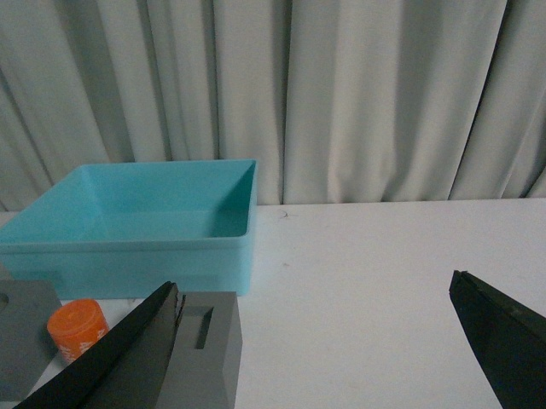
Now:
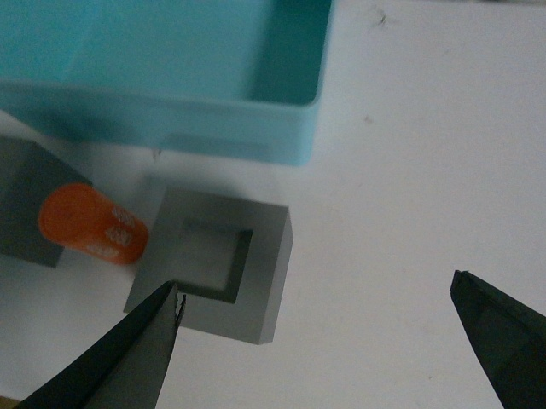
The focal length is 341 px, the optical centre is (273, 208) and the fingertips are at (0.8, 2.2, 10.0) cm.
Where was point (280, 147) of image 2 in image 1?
[227, 276]
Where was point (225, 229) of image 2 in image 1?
[193, 309]
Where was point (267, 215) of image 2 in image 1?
[221, 297]
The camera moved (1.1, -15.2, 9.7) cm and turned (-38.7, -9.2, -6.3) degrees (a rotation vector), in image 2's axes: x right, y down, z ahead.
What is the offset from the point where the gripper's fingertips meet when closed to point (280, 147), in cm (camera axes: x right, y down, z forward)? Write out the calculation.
Same point in image 1: (227, 276)
Lens distortion: small
Without the rotation = (227, 276) rotated by (38.7, 9.2, 6.3) degrees = (288, 28)
Shift in y = 28 - 147 = -119 px
Pixels from centre = 28 - 208 = -180 px
Depth = (focal length * move down - pixels from centre * move ahead) / shift = (341 * (-15.2) - (-180) * 9.7) / (-119) = (-5183.2 - (-1746)) / (-119) = -3437.2 / (-119) = 28.9 cm
Right of the camera = (x - centre x) * depth / focal length = (280 - 273) * 28.9 / 341 = 0.6 cm
Down from the camera = (y - centre y) * depth / focal length = (147 - 208) * 28.9 / 341 = -5.2 cm
From the fingertips = (right, down, depth) - fingertips = (0.6, -5.2, 28.9) - (0.8, 2.2, 10.0) = (-0.2, -7.4, 18.9) cm
If I closed now, would that point be between the fingertips? no
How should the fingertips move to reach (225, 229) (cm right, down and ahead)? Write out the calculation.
Same point in image 1: (193, 309)
Lens distortion: small
Without the rotation = (193, 309) rotated by (38.7, 9.2, 6.3) degrees = (252, 62)
Shift in y = 62 - 229 = -167 px
Pixels from centre = 62 - 208 = -146 px
Depth = (focal length * move down - pixels from centre * move ahead) / shift = (341 * (-15.2) - (-146) * 9.7) / (-167) = (-5183.2 - (-1416.2)) / (-167) = -3767 / (-167) = 22.6 cm
Right of the camera = (x - centre x) * depth / focal length = (225 - 273) * 22.6 / 341 = -3.2 cm
Down from the camera = (y - centre y) * depth / focal length = (229 - 208) * 22.6 / 341 = 1.4 cm
From the fingertips = (right, down, depth) - fingertips = (-3.2, 1.4, 22.6) - (0.8, 2.2, 10.0) = (-4.0, -0.8, 12.6) cm
If I closed now, would that point be between the fingertips? no
